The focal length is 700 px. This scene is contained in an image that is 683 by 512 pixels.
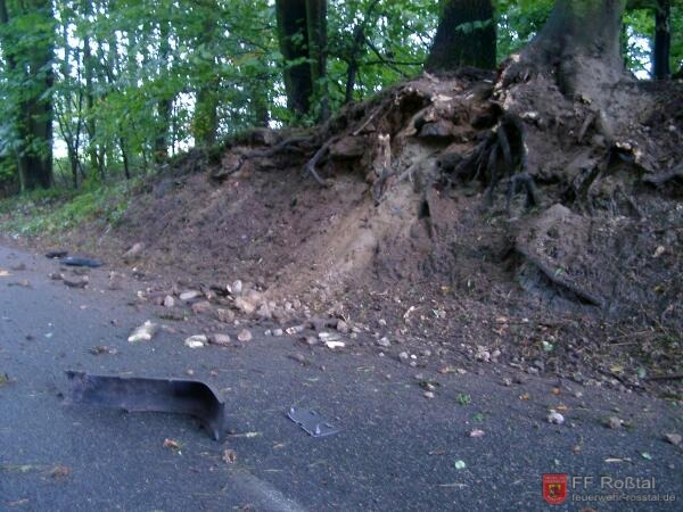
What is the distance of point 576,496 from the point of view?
3850 mm

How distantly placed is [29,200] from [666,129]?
19556mm

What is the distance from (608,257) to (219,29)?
10.7 metres

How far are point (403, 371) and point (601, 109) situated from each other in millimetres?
4613

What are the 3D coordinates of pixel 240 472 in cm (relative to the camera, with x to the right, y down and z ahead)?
(-59, 127, 411)

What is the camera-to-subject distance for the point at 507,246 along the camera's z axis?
787 cm

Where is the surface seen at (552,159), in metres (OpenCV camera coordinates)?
(2.56, -1.17, 8.51)

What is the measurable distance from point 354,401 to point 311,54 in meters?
10.6

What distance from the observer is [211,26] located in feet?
49.2

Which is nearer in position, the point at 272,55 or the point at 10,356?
the point at 10,356

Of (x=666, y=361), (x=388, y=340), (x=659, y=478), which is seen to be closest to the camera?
(x=659, y=478)

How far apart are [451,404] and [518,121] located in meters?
4.77

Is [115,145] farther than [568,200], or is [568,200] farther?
[115,145]

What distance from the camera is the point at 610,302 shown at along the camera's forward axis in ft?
21.9

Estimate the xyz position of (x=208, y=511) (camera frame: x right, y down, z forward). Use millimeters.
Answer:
(-692, 1334, 3664)

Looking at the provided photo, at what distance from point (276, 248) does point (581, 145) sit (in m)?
4.46

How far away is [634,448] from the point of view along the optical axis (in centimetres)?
448

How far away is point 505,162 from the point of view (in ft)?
28.6

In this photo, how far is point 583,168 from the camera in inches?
318

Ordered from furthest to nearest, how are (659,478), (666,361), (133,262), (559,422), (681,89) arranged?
(133,262) > (681,89) > (666,361) > (559,422) > (659,478)

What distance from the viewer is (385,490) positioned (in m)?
3.93

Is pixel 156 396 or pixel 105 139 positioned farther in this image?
pixel 105 139

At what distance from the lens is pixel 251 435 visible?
4660mm
